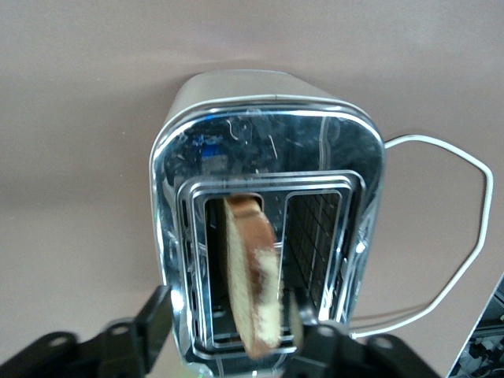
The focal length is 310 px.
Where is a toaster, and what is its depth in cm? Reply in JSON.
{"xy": [268, 157], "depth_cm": 18.0}
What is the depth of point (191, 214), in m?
0.19
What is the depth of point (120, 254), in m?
0.40
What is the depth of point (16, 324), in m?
0.43
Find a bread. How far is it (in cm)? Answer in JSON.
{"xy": [252, 276], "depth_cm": 17.2}
